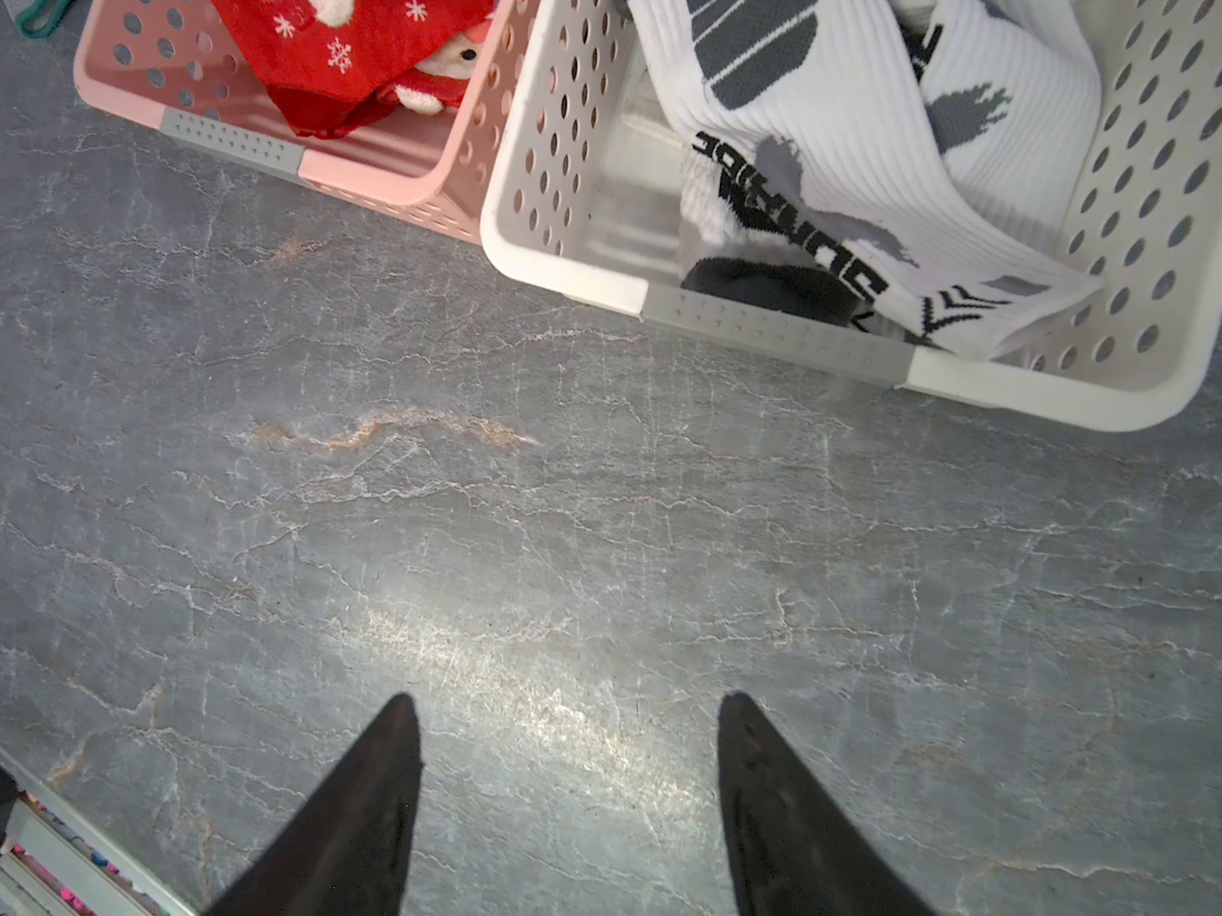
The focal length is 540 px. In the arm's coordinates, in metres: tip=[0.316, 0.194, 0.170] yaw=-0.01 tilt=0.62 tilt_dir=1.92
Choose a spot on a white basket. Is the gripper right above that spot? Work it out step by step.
White basket: pixel (1196, 29)
Going straight down, the gripper lands at: (651, 580)
Error right in the picture ≈ 0.177 m
Error up in the picture ≈ 0.175 m
Picture right, in the arm's axes = (cos(yaw), sin(yaw)) = (cos(-0.01), sin(-0.01)) = (1.000, -0.010)
Picture up, in the arm's axes = (-sin(yaw), cos(yaw)) = (0.010, 1.000)
Move = error right × picture right + error up × picture up = 0.177 × (1.000, -0.010) + 0.175 × (0.010, 1.000) = (0.179, 0.173) m
Target = tip + move = (0.316, 0.194) + (0.179, 0.173) = (0.495, 0.367) m
Length of the move = √(0.179² + 0.173²) = 0.249 m
Lined up (within 0.02 m)? 0.249 ≥ 0.02, so no
